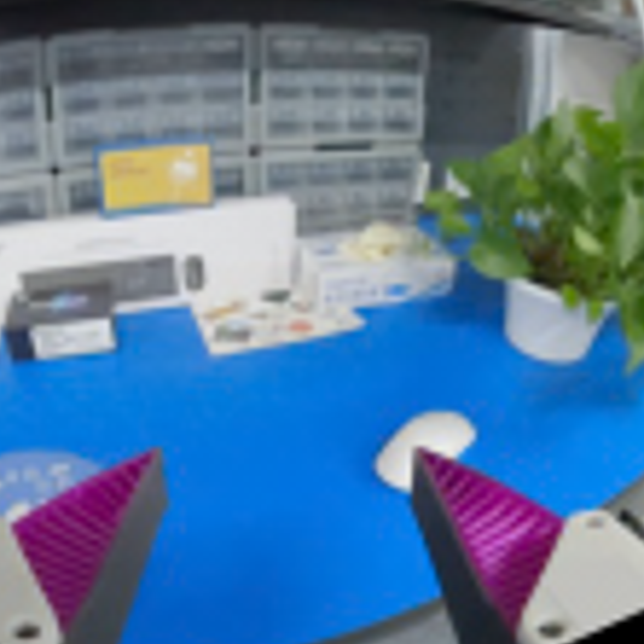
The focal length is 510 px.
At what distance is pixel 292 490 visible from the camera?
0.437 meters

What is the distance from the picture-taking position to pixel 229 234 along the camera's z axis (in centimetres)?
67.2

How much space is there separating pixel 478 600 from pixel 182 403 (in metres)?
0.472

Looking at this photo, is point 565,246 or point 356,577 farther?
point 565,246

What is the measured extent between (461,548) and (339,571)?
0.296 metres

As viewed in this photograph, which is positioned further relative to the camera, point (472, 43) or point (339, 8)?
point (472, 43)

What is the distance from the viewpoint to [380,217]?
83.0cm

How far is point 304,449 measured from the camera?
1.576 ft

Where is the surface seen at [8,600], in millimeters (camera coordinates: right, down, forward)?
(-55, 54, 69)

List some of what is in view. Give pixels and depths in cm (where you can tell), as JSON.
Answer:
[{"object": "leafy plant", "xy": [594, 194], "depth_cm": 46.0}, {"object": "blue mat", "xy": [240, 414], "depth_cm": 51.7}, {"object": "white pot", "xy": [559, 322]}, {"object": "mat before grey drawer cabinets", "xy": [153, 124], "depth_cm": 62.2}]

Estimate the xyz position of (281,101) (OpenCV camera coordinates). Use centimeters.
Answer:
(-5.4, -30.9, 66.7)

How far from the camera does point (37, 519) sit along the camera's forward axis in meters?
0.103

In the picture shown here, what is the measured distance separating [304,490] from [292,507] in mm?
22

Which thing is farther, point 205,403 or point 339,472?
point 205,403

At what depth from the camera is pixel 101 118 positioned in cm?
59.0

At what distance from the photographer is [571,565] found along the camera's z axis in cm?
8.6

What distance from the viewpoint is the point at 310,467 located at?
1.516 ft

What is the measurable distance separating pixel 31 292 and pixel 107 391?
0.651 feet
